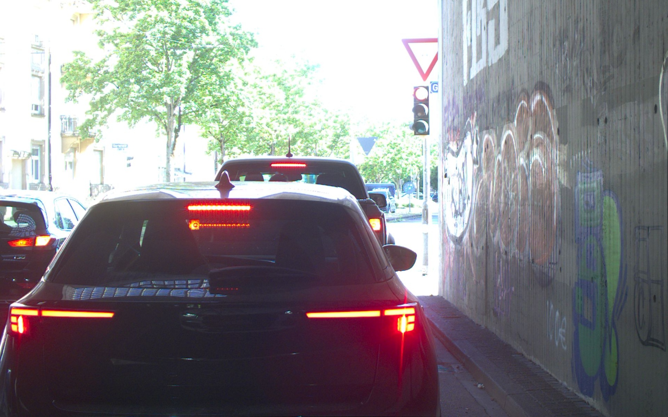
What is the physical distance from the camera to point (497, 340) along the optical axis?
37.2 ft

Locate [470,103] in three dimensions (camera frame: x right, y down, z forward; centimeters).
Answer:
(160, -116, 1378)

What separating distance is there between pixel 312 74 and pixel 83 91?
25.0 meters

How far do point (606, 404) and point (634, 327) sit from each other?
82cm

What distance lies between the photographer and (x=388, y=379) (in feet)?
14.6

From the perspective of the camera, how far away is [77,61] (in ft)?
203

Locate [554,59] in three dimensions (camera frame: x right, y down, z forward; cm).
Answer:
(169, -110, 907)

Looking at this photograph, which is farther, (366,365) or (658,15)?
(658,15)

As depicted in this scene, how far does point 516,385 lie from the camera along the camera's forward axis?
8.82 m

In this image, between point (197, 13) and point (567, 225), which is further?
point (197, 13)

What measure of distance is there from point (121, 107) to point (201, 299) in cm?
5401

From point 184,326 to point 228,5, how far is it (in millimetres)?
51466

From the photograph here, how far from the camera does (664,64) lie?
6.30 metres

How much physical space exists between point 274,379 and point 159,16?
1965 inches

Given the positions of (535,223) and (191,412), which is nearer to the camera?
(191,412)

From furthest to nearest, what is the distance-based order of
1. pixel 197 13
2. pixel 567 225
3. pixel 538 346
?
pixel 197 13, pixel 538 346, pixel 567 225

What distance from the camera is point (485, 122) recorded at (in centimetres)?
1260

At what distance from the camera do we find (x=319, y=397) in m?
4.33

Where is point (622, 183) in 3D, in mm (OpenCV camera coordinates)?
(1741, -124, 7142)

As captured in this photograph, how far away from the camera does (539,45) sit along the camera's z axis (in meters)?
9.73

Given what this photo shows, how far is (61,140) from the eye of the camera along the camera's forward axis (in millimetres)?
60639

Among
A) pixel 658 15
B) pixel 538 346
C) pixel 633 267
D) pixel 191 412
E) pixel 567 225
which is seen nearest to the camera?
pixel 191 412

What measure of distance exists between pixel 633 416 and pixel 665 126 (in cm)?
176
